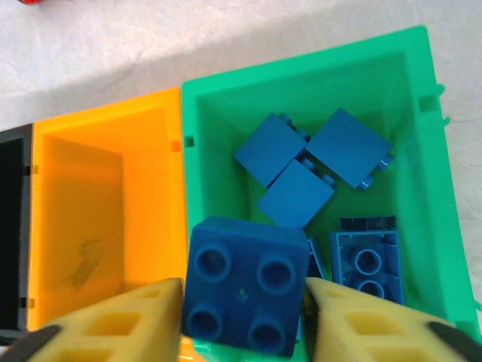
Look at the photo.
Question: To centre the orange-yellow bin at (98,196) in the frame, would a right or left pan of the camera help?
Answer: left

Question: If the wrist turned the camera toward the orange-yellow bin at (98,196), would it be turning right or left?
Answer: left

